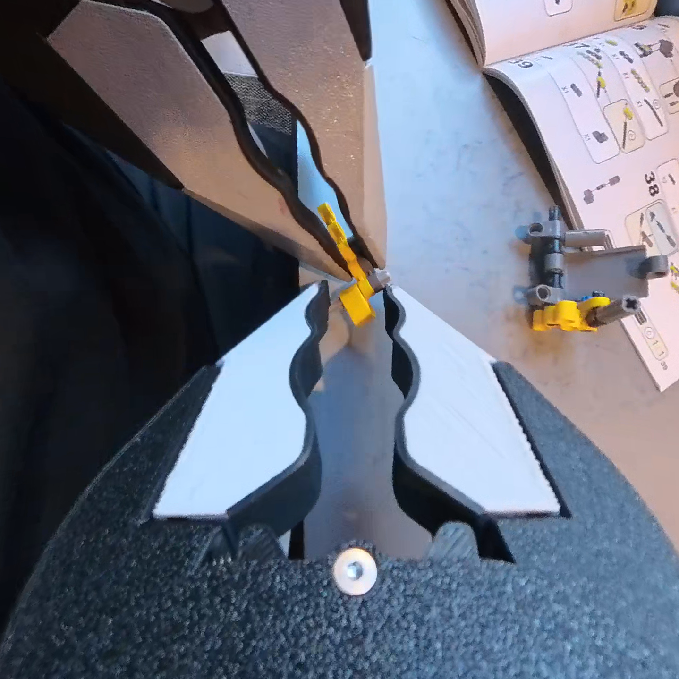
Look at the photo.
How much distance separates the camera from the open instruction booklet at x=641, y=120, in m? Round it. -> Roughly 0.18 m from the viewpoint.
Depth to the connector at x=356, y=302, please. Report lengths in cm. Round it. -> Somewhere near 14 cm.
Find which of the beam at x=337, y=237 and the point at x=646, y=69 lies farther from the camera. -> I'd go with the point at x=646, y=69.
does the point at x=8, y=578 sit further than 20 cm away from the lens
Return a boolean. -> False
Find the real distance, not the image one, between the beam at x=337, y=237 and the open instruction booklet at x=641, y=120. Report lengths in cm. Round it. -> Looks like 18 cm.
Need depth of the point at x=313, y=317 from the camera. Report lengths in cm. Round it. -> Around 12 cm.
